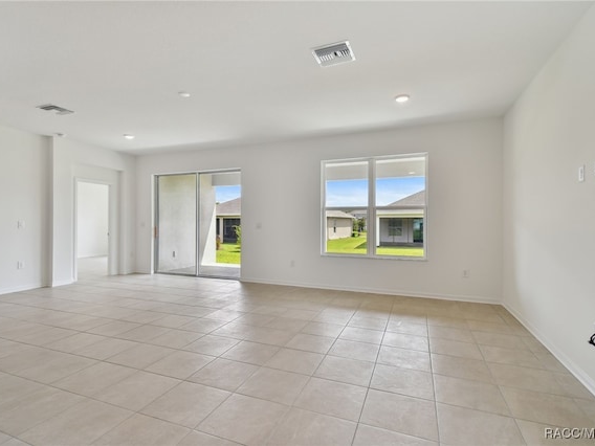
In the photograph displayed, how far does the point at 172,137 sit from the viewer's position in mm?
5845

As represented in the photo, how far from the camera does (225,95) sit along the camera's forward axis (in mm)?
3883

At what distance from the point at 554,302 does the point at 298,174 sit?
4.19 meters

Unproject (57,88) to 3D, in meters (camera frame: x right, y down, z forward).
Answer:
(-2.82, -1.58, 3.58)

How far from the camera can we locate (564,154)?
9.35 feet

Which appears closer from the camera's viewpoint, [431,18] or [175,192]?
[431,18]

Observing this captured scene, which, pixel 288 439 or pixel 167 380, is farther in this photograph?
pixel 167 380

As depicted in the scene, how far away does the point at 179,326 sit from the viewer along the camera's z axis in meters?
3.64

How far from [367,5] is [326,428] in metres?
2.84

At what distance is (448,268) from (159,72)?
483 cm

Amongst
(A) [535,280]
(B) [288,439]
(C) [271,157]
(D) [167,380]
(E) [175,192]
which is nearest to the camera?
(B) [288,439]

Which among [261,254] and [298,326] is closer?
[298,326]

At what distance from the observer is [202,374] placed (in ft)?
8.22

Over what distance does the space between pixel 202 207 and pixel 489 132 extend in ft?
18.6

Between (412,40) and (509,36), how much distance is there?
79cm

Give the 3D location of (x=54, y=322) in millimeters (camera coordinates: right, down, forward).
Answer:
(-2923, 1204, 3676)

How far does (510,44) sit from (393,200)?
9.54 ft

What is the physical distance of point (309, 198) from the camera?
5.94 metres

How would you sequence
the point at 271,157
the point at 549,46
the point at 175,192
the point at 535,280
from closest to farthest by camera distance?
1. the point at 549,46
2. the point at 535,280
3. the point at 271,157
4. the point at 175,192

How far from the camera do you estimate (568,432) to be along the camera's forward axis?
188cm

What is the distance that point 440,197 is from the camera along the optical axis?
16.8 feet

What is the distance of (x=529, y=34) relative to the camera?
2.67 metres

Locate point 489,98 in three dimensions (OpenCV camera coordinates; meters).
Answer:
(2.43, -1.57, 4.07)
